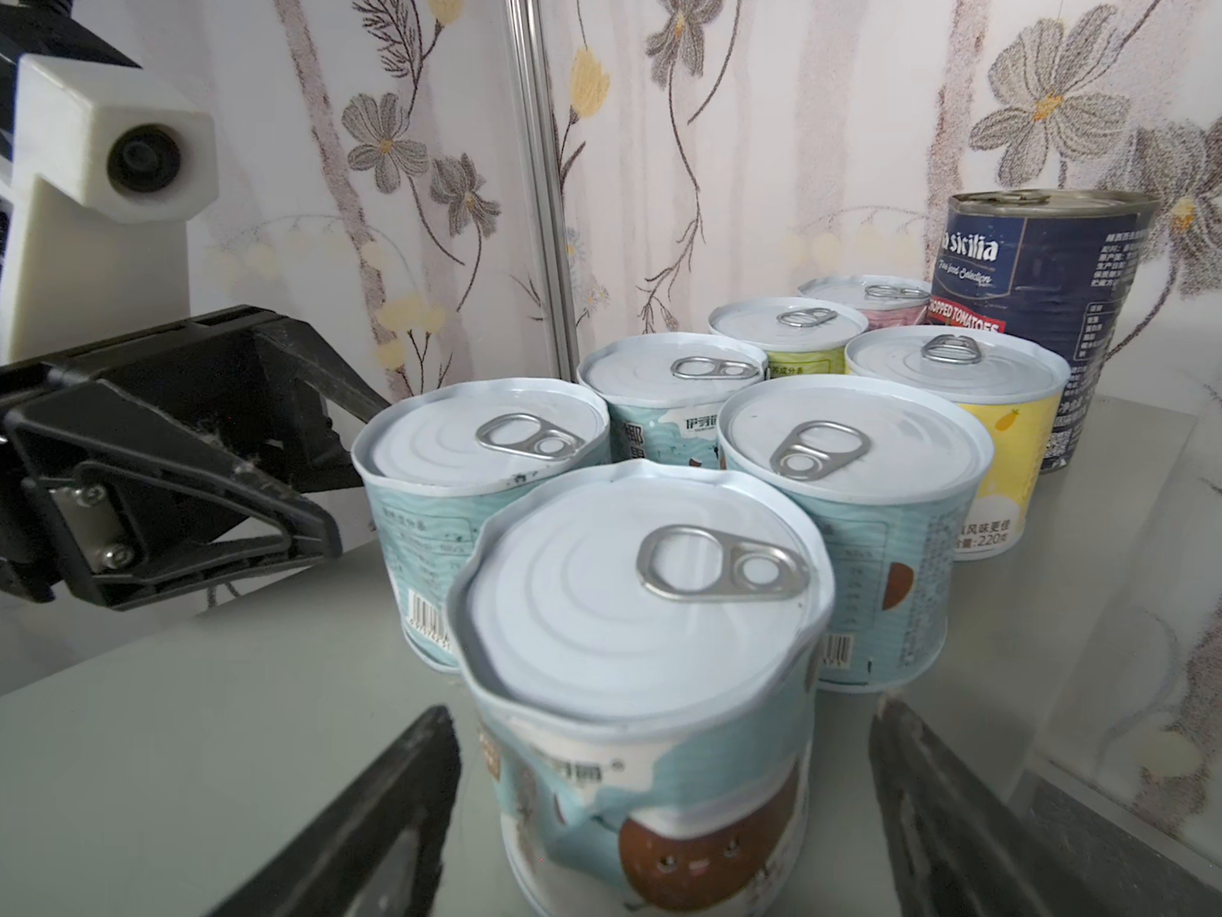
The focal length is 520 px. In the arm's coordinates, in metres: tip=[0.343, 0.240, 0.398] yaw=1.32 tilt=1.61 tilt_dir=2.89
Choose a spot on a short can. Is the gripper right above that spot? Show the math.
Short can: at (665, 380)
Spot straight below the gripper: (656, 735)
Error right in the image ≈ 0.005 m
Error up in the image ≈ 0.122 m
Image right, in the arm's axes = (cos(yaw), sin(yaw)) = (cos(1.32), sin(1.32)) = (0.248, 0.969)
Image up, in the arm's axes = (-sin(yaw), cos(yaw)) = (-0.969, 0.248)
Move = error right × image right + error up × image up = 0.005 × (0.248, 0.969) + 0.122 × (-0.969, 0.248) = (-0.117, 0.035) m
New position = tip + move = (0.343, 0.240) + (-0.117, 0.035) = (0.226, 0.275) m
Length of the move = √((-0.117)² + 0.035²) = 0.122 m
Lined up (within 0.02 m)? 0.122 ≥ 0.02, so no
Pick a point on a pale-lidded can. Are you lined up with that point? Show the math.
Pale-lidded can: at (996, 374)
Spot straight below the gripper: (656, 735)
Error right in the image ≈ 0.123 m
Error up in the image ≈ 0.112 m
Image right, in the arm's axes = (cos(yaw), sin(yaw)) = (cos(1.32), sin(1.32)) = (0.248, 0.969)
Image up, in the arm's axes = (-sin(yaw), cos(yaw)) = (-0.969, 0.248)
Move = error right × image right + error up × image up = 0.123 × (0.248, 0.969) + 0.112 × (-0.969, 0.248) = (-0.078, 0.147) m
New position = tip + move = (0.343, 0.240) + (-0.078, 0.147) = (0.265, 0.387) m
Length of the move = √((-0.078)² + 0.147²) = 0.166 m
Lined up (within 0.02 m)? 0.166 ≥ 0.02, so no
